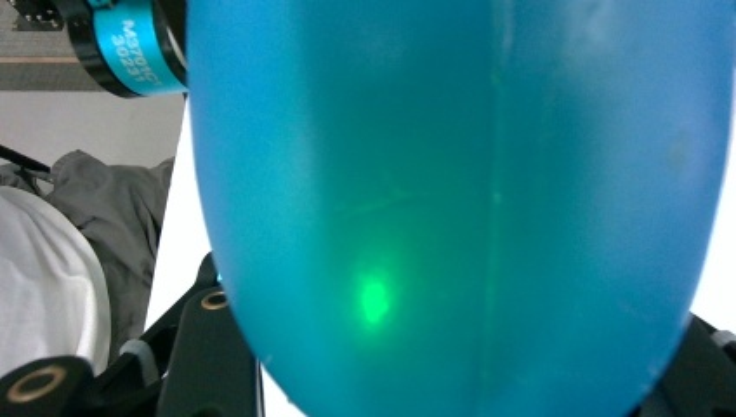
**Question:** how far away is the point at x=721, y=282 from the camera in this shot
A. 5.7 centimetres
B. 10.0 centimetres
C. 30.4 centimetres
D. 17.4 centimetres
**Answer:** C

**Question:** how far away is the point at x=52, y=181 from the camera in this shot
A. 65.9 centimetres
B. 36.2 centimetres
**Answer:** B

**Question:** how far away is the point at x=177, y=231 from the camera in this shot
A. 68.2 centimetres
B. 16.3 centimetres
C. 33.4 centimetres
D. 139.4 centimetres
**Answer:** C

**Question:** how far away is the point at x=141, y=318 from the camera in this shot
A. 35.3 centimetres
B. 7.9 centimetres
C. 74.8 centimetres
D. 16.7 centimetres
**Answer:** A

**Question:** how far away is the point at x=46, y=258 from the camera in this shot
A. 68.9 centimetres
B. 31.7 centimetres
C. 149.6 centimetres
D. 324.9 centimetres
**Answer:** B

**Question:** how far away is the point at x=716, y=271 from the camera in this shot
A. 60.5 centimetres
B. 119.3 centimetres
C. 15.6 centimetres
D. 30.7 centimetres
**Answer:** D

